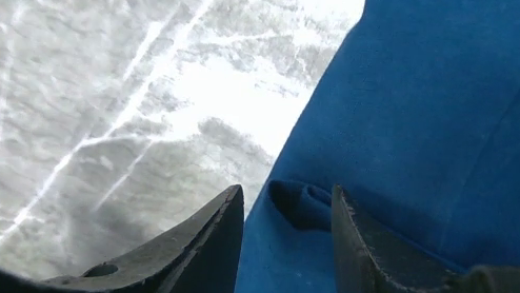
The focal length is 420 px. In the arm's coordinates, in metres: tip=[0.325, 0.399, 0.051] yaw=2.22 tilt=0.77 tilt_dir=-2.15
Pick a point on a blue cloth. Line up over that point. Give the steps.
Blue cloth: pixel (467, 111)
Where the gripper would land: (300, 185)
Offset right in the image ≈ 0.061 m
Offset up in the image ≈ 0.032 m
Image right, in the arm's axes = (cos(yaw), sin(yaw)) = (cos(2.22), sin(2.22)) = (-0.605, 0.797)
Image up, in the arm's axes = (-sin(yaw), cos(yaw)) = (-0.797, -0.605)
Move = offset right × image right + offset up × image up = 0.061 × (-0.605, 0.797) + 0.032 × (-0.797, -0.605) = (-0.062, 0.029) m
Goal = tip + move = (0.325, 0.399) + (-0.062, 0.029) = (0.263, 0.428) m
Distance to move = √((-0.062)² + 0.029²) = 0.068 m
Already lined up (within 0.02 m)? 0.068 ≥ 0.02, so no
